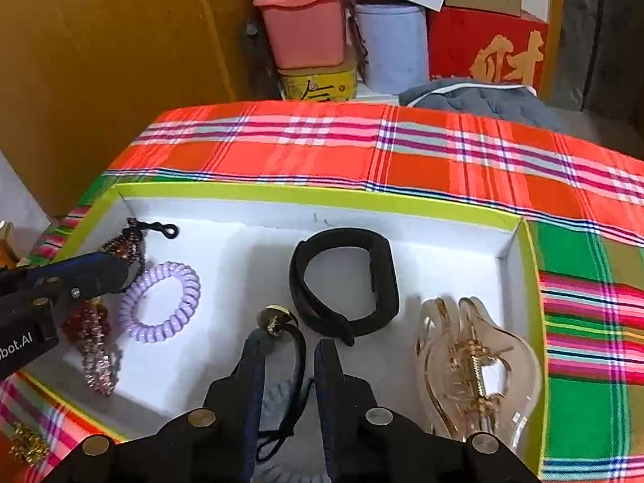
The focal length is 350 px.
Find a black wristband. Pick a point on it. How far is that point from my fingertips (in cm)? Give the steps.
Where the fingertips would meet: at (289, 359), depth ≈ 12.9 cm
Black wristband: at (322, 319), depth ≈ 15.9 cm
Forward = object depth - fingertip depth = 15.9 - 12.9 = 3.0 cm
Right of the fingertips ≈ 1.5 cm
Down from the fingertips ≈ -1.1 cm
Distance = sqrt(forward^2 + right^2 + down^2) = sqrt(3.0^2 + 1.5^2 + (-1.1)^2) = 3.5 cm
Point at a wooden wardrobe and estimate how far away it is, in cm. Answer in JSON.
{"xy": [83, 10], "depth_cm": 46.5}
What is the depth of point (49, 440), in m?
0.154
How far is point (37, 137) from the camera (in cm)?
74.0
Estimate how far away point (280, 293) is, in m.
0.190
